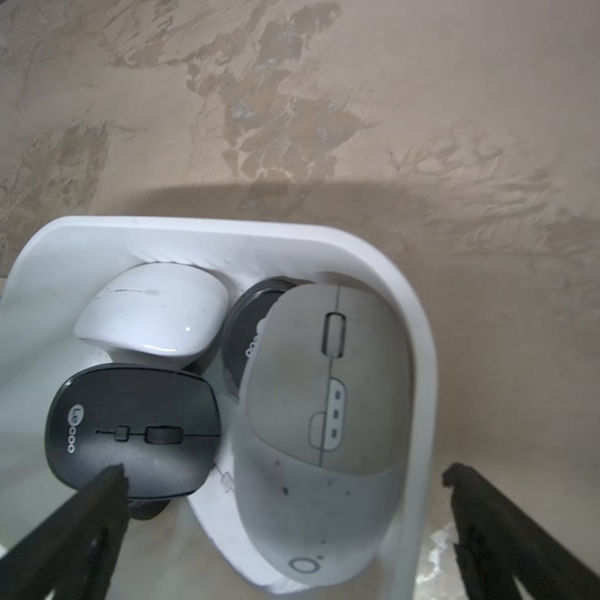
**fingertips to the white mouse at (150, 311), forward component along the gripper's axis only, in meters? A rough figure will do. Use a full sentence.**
The forward distance from the fingertips along the tool axis to the white mouse at (150, 311) is 0.10 m.

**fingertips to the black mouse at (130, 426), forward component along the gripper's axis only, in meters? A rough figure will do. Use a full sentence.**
The forward distance from the fingertips along the tool axis to the black mouse at (130, 426) is 0.05 m.

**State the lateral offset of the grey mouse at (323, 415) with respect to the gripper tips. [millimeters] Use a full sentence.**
With respect to the gripper tips, the lateral displacement of the grey mouse at (323, 415) is 11 mm to the right.

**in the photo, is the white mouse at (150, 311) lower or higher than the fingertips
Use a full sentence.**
The white mouse at (150, 311) is higher in the photo.

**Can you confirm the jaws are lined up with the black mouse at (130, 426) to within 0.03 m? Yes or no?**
No

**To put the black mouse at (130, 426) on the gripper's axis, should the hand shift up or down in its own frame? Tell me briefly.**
You'd move down.

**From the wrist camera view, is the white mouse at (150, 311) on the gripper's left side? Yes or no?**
Yes

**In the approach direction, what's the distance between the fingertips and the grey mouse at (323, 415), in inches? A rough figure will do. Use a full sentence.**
Along where the gripper points, the separation between its tips and the grey mouse at (323, 415) is 1 in.

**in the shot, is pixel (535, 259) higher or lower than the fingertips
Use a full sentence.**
In the shot, pixel (535, 259) appears higher than the fingertips.

